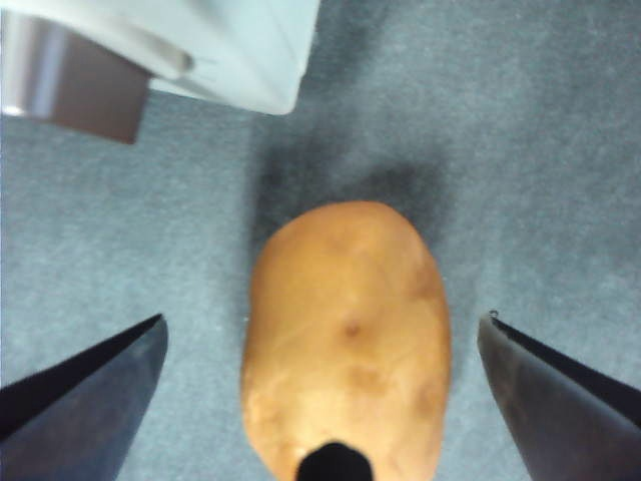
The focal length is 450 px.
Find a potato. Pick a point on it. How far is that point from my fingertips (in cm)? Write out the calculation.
Where the fingertips would meet: pixel (328, 326), depth ≈ 13.4 cm
Potato: pixel (346, 342), depth ≈ 10.3 cm
Forward = object depth - fingertip depth = 10.3 - 13.4 = -3.1 cm
Right of the fingertips ≈ 0.4 cm
Down from the fingertips ≈ -0.2 cm
Total distance = √(forward² + right² + down²) = √((-3.1)² + 0.4² + (-0.2)²) = 3.1 cm
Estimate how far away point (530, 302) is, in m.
0.157
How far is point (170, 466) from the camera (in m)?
0.171
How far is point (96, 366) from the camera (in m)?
0.095
